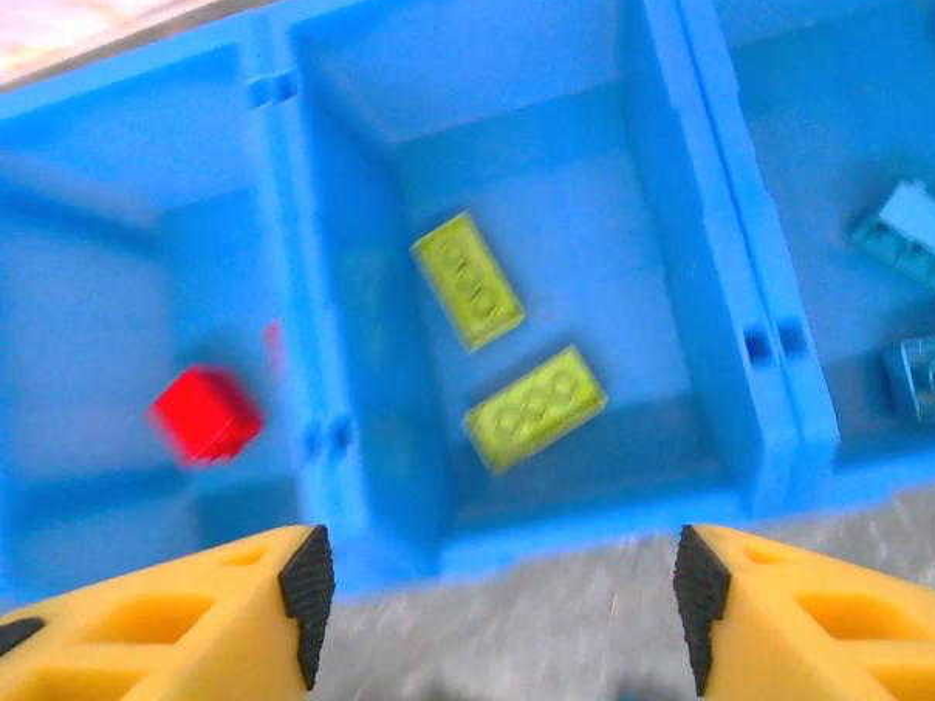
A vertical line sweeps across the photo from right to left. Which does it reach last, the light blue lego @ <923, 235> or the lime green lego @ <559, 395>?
the lime green lego
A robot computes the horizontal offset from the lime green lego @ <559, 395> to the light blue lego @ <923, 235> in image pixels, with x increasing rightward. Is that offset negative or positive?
positive
